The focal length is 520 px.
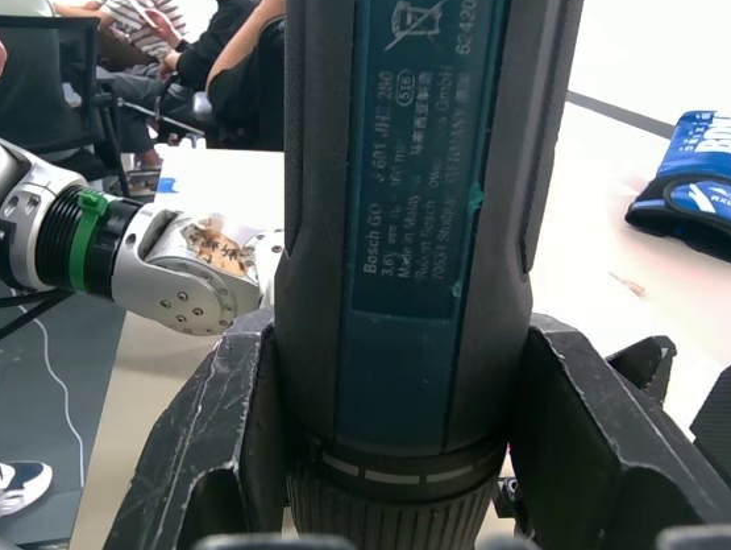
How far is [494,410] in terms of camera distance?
0.073 meters

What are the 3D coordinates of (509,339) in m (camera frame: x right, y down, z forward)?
(0.019, 0.009, 0.069)

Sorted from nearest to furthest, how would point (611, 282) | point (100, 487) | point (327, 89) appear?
point (327, 89), point (100, 487), point (611, 282)

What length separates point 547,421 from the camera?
0.069 metres

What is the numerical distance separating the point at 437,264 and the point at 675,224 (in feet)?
1.940

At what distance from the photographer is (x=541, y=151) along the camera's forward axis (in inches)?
2.41

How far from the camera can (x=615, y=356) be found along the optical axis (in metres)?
0.140

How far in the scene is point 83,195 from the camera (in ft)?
0.843

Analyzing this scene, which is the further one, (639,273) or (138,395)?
(639,273)

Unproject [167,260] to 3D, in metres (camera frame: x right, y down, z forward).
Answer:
(-0.098, -0.007, 0.255)

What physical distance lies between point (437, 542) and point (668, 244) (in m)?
0.564

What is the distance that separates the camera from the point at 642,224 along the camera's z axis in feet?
1.859

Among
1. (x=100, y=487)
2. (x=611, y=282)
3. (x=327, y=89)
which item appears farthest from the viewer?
(x=611, y=282)

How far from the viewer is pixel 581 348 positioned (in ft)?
0.232

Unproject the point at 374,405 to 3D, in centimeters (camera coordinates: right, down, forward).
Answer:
(0.1, 1.7, 6.9)

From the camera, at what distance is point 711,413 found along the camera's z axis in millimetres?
160

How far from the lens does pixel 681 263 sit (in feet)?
1.671

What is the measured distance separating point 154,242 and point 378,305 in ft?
0.764

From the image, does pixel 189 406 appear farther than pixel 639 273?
No

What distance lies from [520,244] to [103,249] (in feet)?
0.803

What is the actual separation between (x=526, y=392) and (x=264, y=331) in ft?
0.129

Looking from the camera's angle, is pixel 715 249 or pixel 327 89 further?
pixel 715 249

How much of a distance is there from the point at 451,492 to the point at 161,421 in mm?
41
